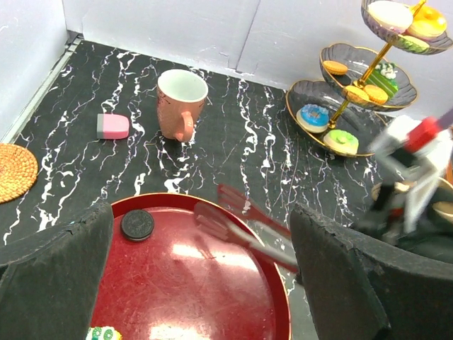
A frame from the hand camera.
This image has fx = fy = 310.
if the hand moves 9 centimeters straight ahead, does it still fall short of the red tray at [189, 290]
No

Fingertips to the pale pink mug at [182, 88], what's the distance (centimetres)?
39.0 centimeters

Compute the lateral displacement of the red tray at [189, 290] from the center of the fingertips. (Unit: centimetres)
1.8 centimeters to the left

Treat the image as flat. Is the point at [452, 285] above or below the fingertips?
Below

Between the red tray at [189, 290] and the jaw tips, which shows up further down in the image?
The red tray at [189, 290]

